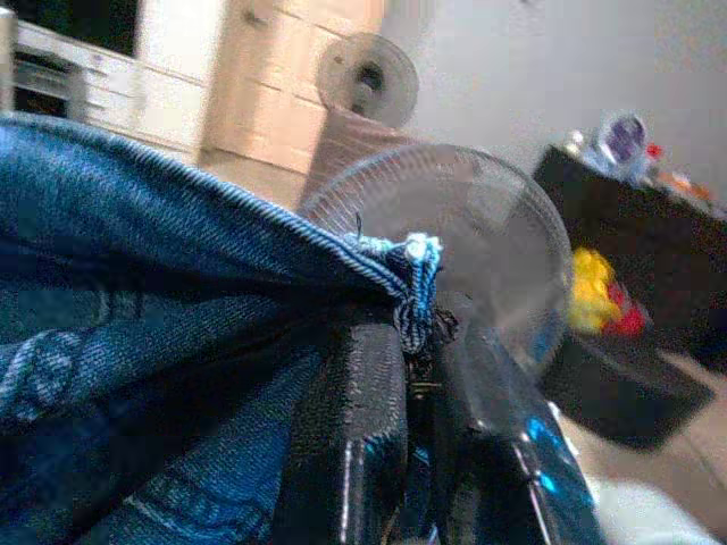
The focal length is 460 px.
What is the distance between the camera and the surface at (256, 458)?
10.7 cm, roughly.
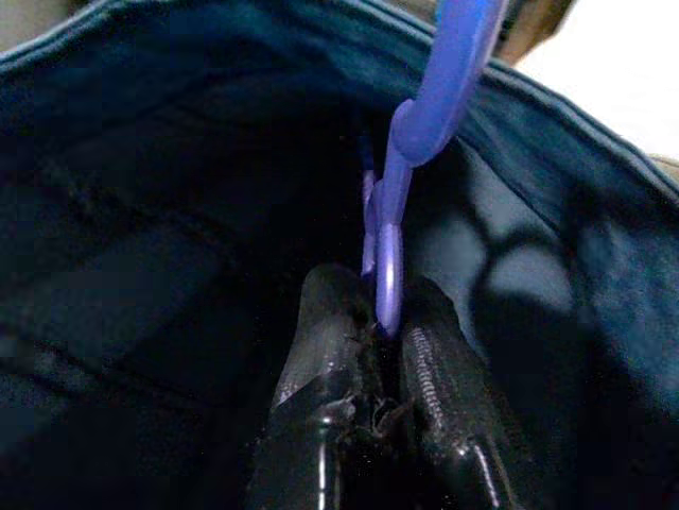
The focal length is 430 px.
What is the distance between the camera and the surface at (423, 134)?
6.3 cm, roughly.
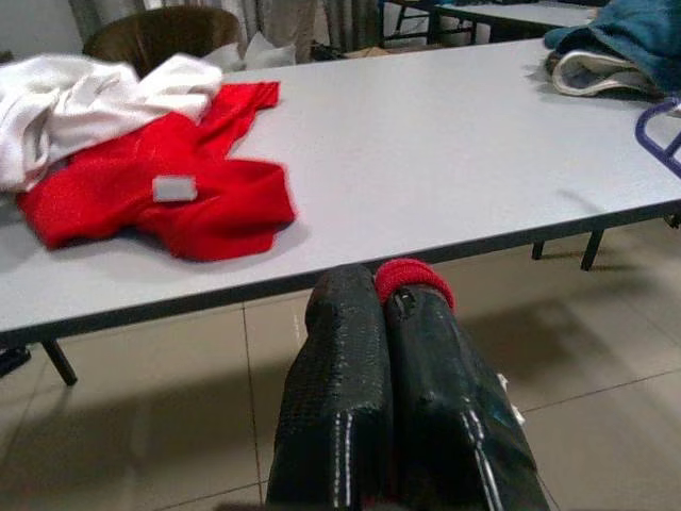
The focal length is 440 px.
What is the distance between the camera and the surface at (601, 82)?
54.8 cm, roughly.
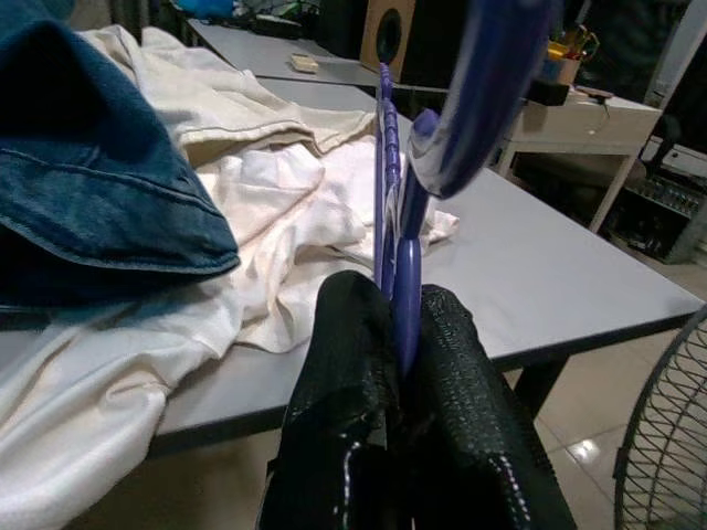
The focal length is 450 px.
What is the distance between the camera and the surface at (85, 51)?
16.0 cm, roughly.
